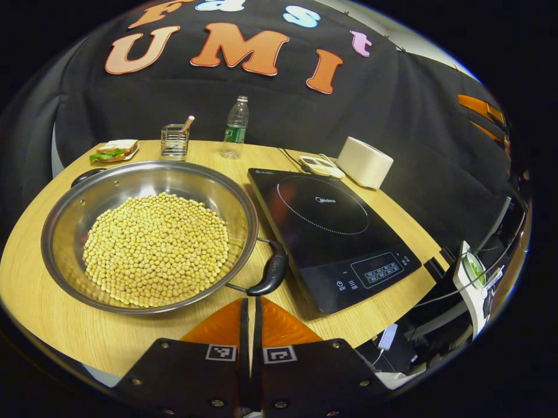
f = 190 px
the induction cooktop at x=333, y=232 to the pot at x=149, y=235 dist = 272 millimetres
the induction cooktop at x=333, y=232 camera range = 279 millimetres
the pot at x=149, y=235 camera distance = 208 millimetres
range to pixel x=316, y=262 = 218 millimetres
pixel x=120, y=157 depth (from camera) = 335 millimetres
pixel x=297, y=82 → pixel x=172, y=285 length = 886 millimetres
